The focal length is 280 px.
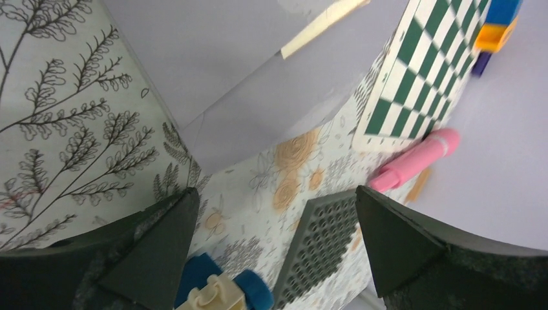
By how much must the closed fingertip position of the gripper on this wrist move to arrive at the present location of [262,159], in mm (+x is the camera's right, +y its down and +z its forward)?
(-8, -17, 32)

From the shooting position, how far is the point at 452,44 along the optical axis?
0.352 m

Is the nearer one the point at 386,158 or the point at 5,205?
the point at 5,205

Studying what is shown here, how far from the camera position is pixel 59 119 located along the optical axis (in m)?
0.095

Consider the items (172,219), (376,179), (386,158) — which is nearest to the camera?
(172,219)

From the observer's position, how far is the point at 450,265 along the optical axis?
2.65 inches

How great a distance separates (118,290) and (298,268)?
22.2cm

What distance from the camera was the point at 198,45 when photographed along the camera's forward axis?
0.119m

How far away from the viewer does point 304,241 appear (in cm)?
26.5

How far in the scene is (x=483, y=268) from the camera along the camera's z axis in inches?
2.23

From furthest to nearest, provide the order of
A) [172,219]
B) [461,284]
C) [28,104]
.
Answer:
1. [172,219]
2. [28,104]
3. [461,284]

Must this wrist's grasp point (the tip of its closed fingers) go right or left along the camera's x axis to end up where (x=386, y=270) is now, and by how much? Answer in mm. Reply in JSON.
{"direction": "right", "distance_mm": 43}

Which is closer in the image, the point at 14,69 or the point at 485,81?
the point at 14,69

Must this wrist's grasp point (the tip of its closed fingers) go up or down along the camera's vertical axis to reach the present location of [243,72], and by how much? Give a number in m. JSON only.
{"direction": "up", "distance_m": 0.062}

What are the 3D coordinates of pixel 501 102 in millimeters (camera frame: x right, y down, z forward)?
(400, -100, 493)

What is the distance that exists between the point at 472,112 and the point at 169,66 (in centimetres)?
58.2

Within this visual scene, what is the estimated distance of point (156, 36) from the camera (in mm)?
105

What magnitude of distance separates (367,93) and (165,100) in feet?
0.605

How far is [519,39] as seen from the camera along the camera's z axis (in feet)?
1.558

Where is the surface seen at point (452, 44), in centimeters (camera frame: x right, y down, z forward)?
(22.6, -14.6, 35.5)

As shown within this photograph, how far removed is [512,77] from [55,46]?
63.1 centimetres

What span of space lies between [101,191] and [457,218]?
613mm

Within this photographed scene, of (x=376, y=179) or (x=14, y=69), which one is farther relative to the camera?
(x=376, y=179)

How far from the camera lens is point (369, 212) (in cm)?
12.7

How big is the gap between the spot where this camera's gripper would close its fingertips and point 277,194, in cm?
6.3

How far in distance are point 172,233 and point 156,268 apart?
0.057 ft

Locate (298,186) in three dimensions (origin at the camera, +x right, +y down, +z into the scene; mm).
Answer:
(18, 23, 229)
